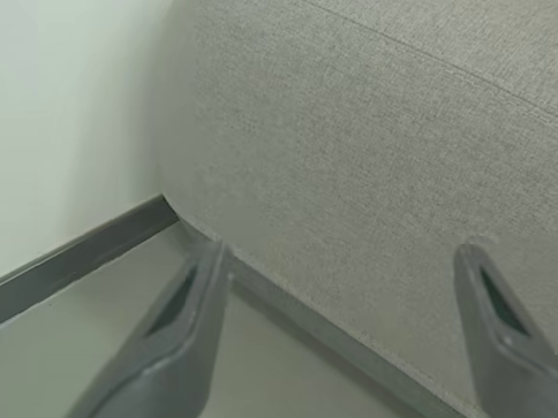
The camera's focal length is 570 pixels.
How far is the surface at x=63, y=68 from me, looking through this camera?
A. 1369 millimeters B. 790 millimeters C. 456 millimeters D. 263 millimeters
C.
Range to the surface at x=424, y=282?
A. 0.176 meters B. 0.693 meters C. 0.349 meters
C.
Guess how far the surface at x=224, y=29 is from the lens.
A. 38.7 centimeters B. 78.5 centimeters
A.
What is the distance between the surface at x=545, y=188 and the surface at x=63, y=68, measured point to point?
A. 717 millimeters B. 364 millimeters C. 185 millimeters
B.
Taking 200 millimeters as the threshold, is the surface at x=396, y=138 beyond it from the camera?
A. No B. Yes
B.
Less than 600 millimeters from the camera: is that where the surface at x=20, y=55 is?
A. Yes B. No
A.
